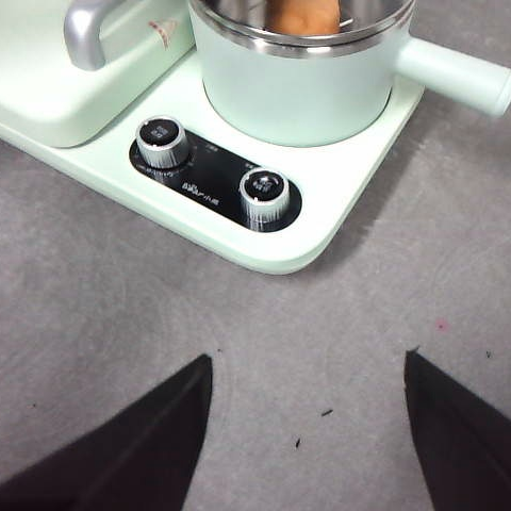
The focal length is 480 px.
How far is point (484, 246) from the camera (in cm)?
39.3
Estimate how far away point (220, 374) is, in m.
0.329
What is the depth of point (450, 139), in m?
0.449
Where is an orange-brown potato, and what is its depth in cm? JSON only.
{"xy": [305, 16], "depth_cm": 31.7}
